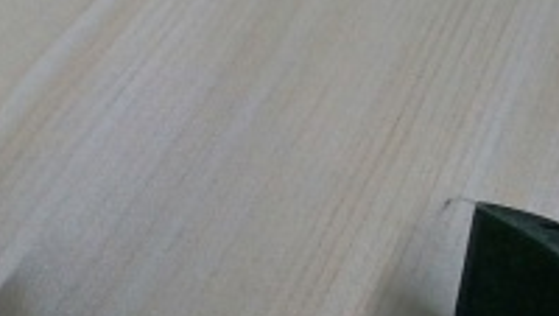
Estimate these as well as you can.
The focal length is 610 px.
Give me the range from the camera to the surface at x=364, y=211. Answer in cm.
11.8 cm or so.
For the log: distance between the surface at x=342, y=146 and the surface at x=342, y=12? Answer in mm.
Looks like 36 mm.
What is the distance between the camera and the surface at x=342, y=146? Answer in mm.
About 124 mm from the camera.
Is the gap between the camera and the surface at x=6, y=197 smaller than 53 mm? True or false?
False
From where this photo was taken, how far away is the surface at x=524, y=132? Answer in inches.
It's about 5.3 in away.
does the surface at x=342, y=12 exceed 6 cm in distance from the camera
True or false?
True
